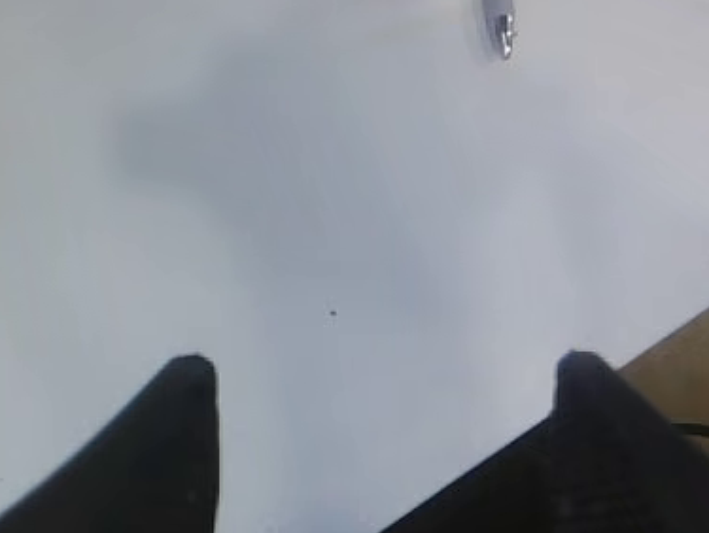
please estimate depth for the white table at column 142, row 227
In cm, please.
31.0 cm
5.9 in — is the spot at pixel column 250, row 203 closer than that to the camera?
No
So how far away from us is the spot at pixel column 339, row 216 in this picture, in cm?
33.0 cm
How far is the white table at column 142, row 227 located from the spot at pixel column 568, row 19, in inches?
7.4 in
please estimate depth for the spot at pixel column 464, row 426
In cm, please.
33.0 cm
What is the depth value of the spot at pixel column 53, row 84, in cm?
30.9 cm
